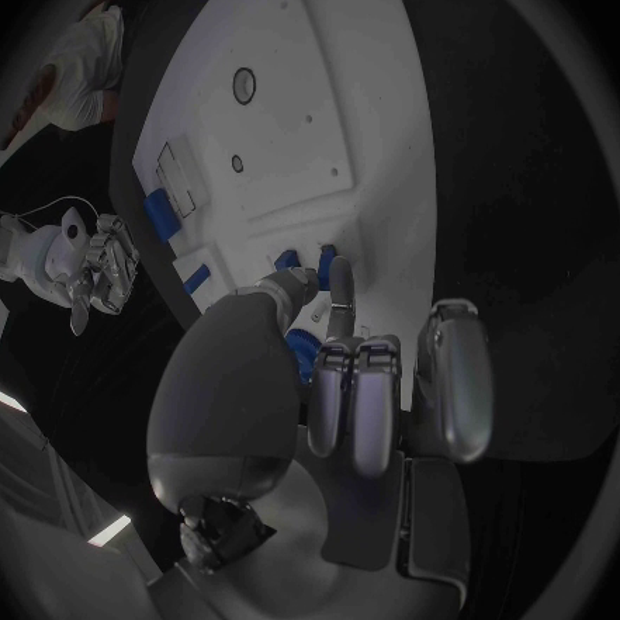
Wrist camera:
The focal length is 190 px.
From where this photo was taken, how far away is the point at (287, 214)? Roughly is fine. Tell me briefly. The depth is 15 cm.
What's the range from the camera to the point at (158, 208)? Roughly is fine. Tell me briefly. I'd estimate 20 cm.
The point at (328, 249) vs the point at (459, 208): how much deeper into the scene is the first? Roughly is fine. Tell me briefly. Roughly 5 cm.
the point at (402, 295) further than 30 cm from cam no
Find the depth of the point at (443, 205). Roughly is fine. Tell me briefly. Roughly 9 cm.
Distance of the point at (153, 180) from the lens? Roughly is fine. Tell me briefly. 20 cm from the camera.
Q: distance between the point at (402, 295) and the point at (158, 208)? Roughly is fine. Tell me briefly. That's roughly 30 cm.
